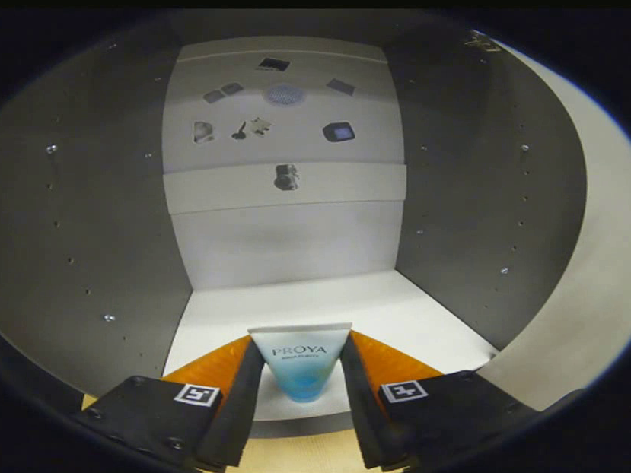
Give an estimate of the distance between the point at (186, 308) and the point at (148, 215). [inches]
about 7.0 inches
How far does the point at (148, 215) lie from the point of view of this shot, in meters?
about 0.264 meters
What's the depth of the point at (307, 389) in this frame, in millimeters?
about 140 millimeters
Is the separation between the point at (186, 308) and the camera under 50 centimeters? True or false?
true
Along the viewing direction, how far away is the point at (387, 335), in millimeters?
about 272 millimeters
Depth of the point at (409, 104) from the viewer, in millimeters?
about 327 millimeters
